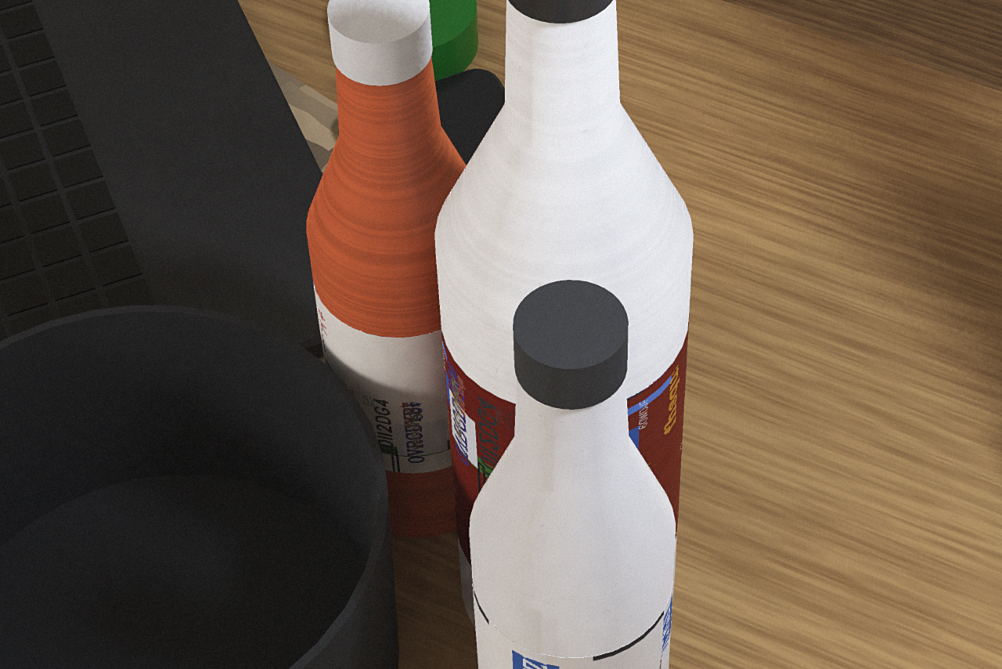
Estimate depth: the bottle located at column 388, row 250.
a) 56.0 inches b) 14.1 inches c) 28.1 inches
=> c) 28.1 inches
Can you estimate how far the surface at column 55, row 606 is from the bottle located at column 388, row 250?
a) 4.1 inches b) 7.8 inches c) 14.9 inches d) 28.5 inches
=> b) 7.8 inches
Find the distance between the surface at column 380, row 356 and the camera.
a) 59.4 inches b) 29.4 inches
=> b) 29.4 inches
How far is the surface at column 436, row 508 from where the picture was taken?
a) 48.3 inches b) 32.1 inches
=> b) 32.1 inches
What's the range from the camera to the surface at column 15, row 421?
a) 12.2 inches b) 19.5 inches c) 31.2 inches
=> c) 31.2 inches
